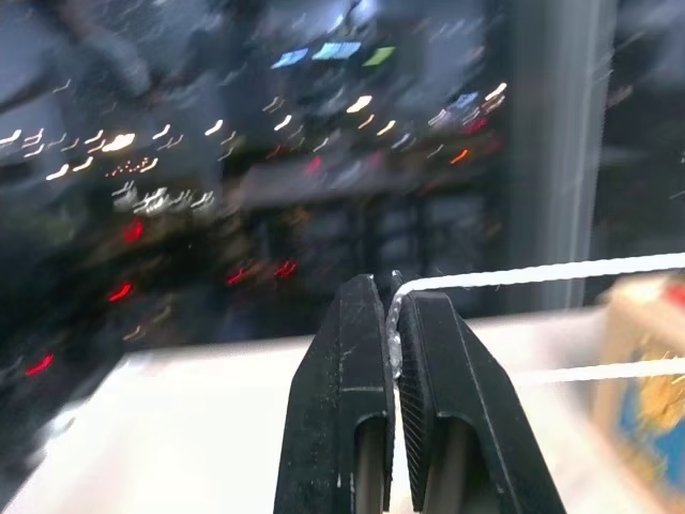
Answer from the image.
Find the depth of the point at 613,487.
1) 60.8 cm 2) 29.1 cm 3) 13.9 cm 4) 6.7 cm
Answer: 2
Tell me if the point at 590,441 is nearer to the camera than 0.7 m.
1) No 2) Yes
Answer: 2
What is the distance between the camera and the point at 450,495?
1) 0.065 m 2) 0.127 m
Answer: 1
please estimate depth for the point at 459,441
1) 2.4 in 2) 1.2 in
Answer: 1
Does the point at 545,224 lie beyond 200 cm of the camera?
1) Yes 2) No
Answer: 2
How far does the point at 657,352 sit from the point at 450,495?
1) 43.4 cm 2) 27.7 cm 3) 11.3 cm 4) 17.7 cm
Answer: 2
